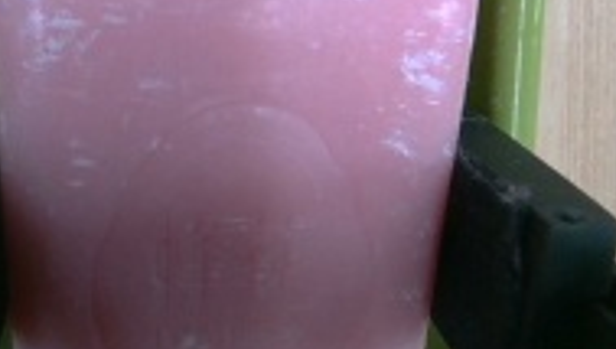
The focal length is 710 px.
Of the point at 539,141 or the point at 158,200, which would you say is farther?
the point at 539,141

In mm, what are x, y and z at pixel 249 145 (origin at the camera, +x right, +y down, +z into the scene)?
(-6, -3, 75)

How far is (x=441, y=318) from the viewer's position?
0.093m

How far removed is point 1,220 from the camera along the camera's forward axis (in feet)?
0.252

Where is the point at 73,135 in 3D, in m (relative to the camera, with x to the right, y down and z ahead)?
(-0.025, -0.004, 0.071)

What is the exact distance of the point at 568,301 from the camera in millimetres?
78

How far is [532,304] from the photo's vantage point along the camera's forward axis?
0.254 ft

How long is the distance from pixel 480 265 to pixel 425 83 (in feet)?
0.070

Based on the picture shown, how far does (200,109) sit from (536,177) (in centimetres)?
3.7

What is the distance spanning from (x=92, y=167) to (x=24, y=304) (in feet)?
0.066

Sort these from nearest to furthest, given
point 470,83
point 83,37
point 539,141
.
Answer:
point 83,37, point 470,83, point 539,141

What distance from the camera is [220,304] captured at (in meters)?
0.082

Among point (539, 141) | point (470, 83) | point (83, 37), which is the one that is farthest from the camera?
point (539, 141)

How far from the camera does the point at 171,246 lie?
0.077 m

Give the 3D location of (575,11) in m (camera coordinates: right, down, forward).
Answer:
(0.049, -0.031, 0.144)

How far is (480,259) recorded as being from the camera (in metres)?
0.084

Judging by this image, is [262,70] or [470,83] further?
[470,83]

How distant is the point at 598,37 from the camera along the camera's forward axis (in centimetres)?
14.7

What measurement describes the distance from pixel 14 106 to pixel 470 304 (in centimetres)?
5.5

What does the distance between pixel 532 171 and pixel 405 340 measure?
0.025 m

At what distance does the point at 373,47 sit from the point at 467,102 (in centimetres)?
2.4

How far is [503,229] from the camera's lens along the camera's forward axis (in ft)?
0.260
